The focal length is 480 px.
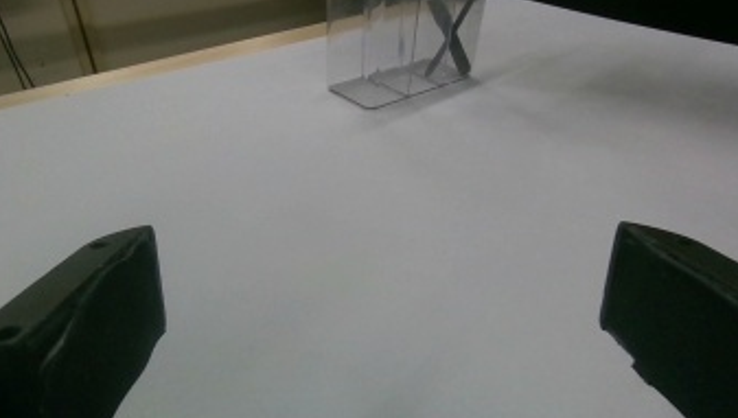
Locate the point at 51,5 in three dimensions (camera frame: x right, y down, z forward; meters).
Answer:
(-0.831, -0.534, 1.183)

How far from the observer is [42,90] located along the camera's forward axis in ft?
1.434

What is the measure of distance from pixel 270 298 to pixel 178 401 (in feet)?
0.194

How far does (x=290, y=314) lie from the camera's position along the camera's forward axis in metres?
0.208

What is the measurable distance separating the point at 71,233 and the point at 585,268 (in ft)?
0.874

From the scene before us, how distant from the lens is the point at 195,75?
417 millimetres

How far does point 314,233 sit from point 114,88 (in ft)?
0.844

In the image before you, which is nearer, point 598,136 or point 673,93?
point 598,136

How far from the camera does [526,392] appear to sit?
7.29 inches

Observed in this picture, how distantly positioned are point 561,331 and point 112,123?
323 millimetres

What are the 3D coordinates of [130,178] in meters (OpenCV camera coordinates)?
(-0.148, -0.019, 0.284)

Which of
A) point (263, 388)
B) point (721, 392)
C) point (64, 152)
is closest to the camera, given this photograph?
point (721, 392)

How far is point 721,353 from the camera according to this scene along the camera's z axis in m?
0.074

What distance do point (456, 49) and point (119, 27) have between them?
1.280 metres

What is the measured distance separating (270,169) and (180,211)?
2.54 inches

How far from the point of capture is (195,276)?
0.729 ft

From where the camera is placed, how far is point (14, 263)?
22.1cm

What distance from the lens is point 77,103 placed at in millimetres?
360

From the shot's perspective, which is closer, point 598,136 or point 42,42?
point 598,136

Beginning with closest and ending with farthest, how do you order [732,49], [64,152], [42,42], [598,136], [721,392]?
[721,392] → [64,152] → [598,136] → [732,49] → [42,42]

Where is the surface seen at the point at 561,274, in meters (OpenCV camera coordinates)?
(0.094, 0.032, 0.239)

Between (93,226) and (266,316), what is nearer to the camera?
(266,316)

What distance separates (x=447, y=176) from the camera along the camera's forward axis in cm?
30.7
